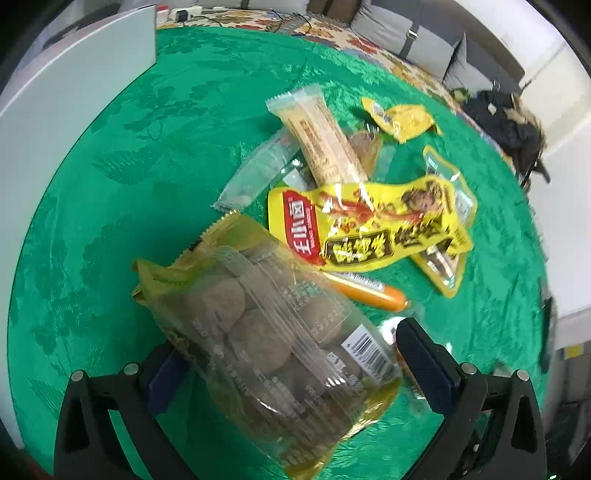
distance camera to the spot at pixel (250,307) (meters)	0.07
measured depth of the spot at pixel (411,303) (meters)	0.16
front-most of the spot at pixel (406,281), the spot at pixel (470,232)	spot at pixel (406,281)
